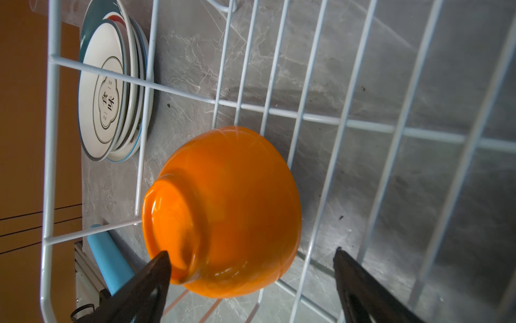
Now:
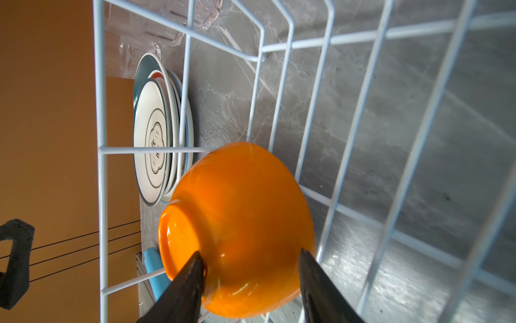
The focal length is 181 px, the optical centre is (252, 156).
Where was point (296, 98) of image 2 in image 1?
[257, 31]
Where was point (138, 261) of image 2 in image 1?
[78, 251]
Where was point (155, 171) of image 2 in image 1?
[105, 126]
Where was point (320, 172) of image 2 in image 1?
[276, 93]
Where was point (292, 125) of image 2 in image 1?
[253, 56]
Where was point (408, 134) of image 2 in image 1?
[340, 47]
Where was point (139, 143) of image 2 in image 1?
[86, 99]
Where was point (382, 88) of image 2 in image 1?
[324, 13]
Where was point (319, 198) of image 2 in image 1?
[275, 116]
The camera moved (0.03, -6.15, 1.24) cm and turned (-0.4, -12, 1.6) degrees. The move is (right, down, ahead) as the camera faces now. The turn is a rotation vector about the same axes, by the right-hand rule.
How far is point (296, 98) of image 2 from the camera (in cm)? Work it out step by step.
Match in image 1: (257, 31)
Lens distortion: small, but non-square pixels can throw off triangulation
Depth ≈ 14.2 cm
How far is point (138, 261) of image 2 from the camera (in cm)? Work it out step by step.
Match in image 1: (78, 251)
Lens distortion: small, but non-square pixels can throw off triangulation
Depth ≈ 57.0 cm
